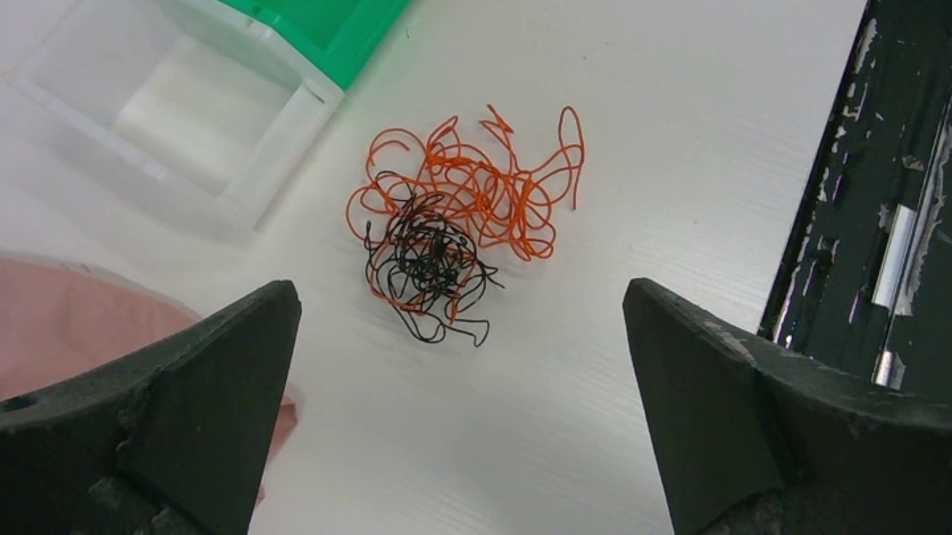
Planning a pinch grasp: is the white bin narrower than the 70 mm finger gap? Return a boolean. -> false
Guess how far the pink cloth is from the lens. Use a full sentence. -> The range from the camera to the pink cloth is 367 mm.
What's the depth to the white bin? Use a full sentence. -> The white bin sits 457 mm from the camera.
Next, the distance between the white bin seen at (167, 74) and the pink cloth seen at (11, 323). Use a full sentence. -> A string stretched from the white bin seen at (167, 74) to the pink cloth seen at (11, 323) would measure 212 mm.
What's the physical length of the white bin? Use a full sentence. -> The actual length of the white bin is close to 185 mm.
